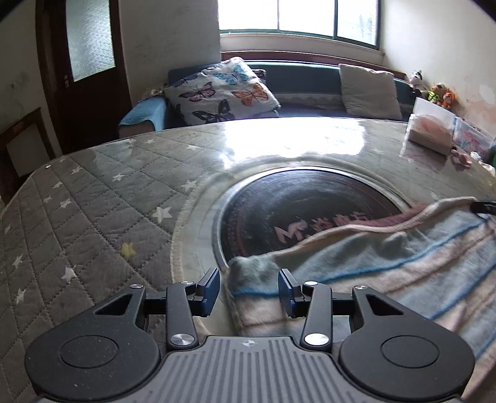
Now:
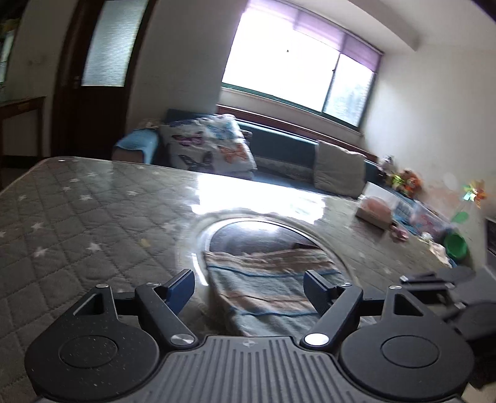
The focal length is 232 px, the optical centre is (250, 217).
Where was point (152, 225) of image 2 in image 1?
[139, 216]
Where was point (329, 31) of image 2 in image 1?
out of view
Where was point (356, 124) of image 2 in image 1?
[373, 43]
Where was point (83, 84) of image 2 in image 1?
[75, 79]
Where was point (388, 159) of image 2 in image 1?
[417, 74]
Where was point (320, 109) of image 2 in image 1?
[331, 33]
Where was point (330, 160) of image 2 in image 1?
[358, 83]
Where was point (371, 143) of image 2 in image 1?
[395, 60]
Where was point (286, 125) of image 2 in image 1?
[301, 55]
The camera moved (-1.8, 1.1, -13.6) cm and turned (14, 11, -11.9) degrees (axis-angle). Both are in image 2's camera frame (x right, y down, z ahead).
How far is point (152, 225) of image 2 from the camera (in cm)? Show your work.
Same point in image 1: (139, 216)
Lens distortion: too large to triangulate
Depth by eye ≈ 35.3 cm
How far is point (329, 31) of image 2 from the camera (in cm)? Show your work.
Same point in image 1: out of view, so can't triangulate
Depth by eye ≈ 209.5 cm
